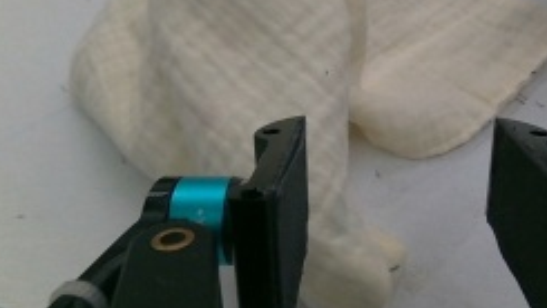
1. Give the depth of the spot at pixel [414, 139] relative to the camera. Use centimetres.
That's 19.0 centimetres.
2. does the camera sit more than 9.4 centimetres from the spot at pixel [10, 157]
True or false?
True
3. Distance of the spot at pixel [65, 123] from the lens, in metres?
About 0.221 metres.
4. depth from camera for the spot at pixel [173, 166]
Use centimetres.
Close to 18.1 centimetres.
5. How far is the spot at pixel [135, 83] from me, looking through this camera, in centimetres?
Looks like 20.1 centimetres.
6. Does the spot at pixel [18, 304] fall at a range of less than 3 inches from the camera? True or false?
False
